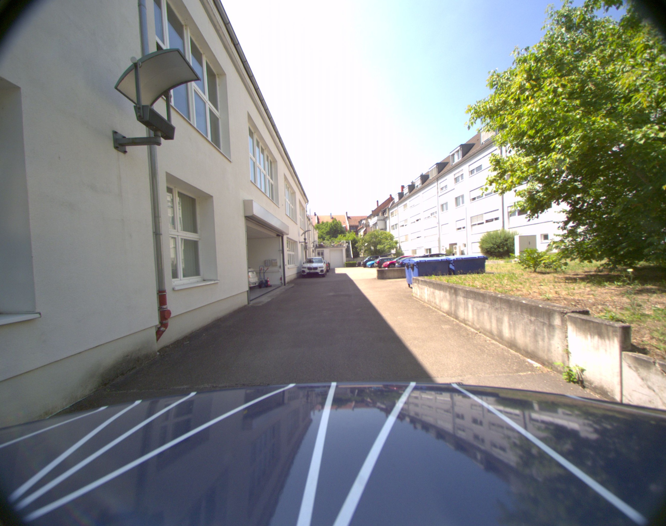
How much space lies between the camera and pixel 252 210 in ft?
27.3

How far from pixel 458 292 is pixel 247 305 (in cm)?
675

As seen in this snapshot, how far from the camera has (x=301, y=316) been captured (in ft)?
22.7

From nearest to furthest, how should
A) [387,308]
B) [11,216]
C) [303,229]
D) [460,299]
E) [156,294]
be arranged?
[11,216], [156,294], [460,299], [387,308], [303,229]

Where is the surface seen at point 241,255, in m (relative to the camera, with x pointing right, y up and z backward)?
(-3.20, 0.34, -8.08)

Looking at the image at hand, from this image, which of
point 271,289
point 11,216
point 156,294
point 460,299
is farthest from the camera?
point 271,289

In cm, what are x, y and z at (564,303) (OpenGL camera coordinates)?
(378, -62, -384)

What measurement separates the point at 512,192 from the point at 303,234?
19.9 meters

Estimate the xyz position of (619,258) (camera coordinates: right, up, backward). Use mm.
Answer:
(5575, 143, -4572)

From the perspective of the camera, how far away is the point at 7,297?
228 centimetres

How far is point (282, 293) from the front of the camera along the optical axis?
12179 mm

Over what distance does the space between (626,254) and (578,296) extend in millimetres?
1393

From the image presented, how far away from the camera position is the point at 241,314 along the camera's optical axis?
741 cm

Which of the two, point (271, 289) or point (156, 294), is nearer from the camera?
point (156, 294)

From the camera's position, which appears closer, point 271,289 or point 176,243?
point 176,243

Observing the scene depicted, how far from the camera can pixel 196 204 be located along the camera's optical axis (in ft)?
20.3

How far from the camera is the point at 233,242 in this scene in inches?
294

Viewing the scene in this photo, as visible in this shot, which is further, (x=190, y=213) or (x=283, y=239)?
(x=283, y=239)

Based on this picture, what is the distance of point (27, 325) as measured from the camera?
92.0 inches

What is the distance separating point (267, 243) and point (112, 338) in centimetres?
1164

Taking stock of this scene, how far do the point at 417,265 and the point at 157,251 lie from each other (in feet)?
23.8

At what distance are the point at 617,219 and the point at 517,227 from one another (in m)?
22.6

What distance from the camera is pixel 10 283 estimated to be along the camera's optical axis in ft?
7.48
